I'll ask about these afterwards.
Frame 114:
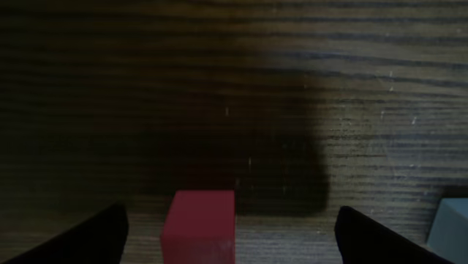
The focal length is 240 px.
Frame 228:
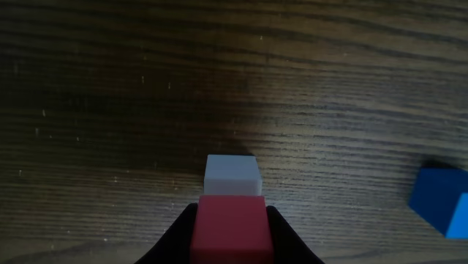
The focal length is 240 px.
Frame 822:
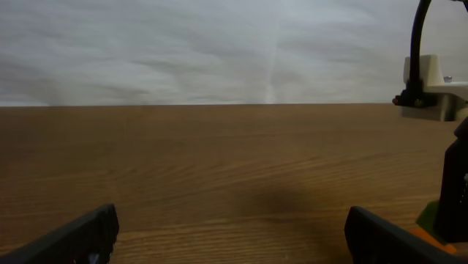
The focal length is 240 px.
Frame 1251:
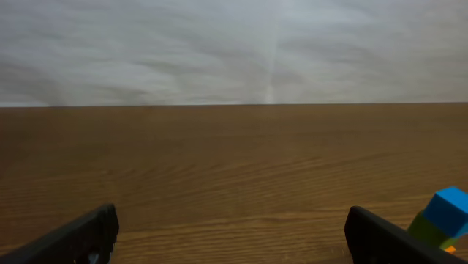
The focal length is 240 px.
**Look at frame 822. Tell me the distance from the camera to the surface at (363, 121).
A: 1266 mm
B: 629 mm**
B

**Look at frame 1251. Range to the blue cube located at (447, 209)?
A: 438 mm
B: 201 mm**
B

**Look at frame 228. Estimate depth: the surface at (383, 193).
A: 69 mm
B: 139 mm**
B

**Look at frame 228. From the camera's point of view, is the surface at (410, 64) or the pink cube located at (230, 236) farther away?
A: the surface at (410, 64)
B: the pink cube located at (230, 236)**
A

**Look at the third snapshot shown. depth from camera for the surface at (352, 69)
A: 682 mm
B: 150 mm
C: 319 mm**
A

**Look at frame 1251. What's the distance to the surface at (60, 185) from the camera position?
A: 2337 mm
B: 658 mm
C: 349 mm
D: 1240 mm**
C

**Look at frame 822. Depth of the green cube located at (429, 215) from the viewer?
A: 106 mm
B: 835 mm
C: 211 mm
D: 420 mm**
C

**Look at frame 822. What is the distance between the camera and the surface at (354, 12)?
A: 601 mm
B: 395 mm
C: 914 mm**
A

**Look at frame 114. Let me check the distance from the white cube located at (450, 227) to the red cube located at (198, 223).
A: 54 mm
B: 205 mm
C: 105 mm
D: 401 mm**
C

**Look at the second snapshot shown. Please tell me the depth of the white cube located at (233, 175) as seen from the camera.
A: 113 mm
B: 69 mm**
A

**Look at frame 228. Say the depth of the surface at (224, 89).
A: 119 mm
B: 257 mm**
A

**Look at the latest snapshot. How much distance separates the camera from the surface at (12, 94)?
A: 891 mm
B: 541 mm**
B

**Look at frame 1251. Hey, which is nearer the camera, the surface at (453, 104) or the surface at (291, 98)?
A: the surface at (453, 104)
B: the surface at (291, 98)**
B

